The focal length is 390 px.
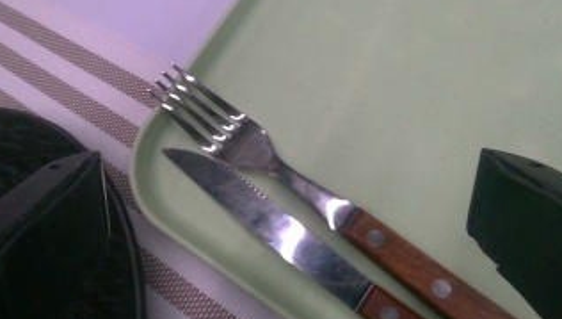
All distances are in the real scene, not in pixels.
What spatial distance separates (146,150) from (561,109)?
0.583 feet

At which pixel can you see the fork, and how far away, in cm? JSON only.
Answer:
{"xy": [262, 152], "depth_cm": 17.4}

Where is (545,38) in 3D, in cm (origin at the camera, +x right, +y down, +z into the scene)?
(11.6, -5.4, 17.7)

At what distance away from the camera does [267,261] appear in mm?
159

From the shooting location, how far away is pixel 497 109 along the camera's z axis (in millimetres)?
170

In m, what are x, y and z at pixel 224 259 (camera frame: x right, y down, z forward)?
(-0.023, 0.041, 0.159)

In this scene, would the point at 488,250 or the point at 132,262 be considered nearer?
the point at 488,250

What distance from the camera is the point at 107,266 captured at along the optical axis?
5.93 inches

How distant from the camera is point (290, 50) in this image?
189mm

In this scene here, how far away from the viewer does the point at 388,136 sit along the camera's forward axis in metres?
0.171

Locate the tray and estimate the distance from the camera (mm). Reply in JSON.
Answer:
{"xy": [422, 45], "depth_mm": 183}

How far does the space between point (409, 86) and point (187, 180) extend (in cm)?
10.9

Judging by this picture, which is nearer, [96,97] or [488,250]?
[488,250]

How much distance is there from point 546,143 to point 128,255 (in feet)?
0.563

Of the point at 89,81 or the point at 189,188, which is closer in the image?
the point at 189,188

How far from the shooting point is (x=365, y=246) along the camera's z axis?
146mm

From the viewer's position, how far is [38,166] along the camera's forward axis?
169 millimetres

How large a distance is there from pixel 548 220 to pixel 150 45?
192mm

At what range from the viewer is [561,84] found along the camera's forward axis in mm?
170
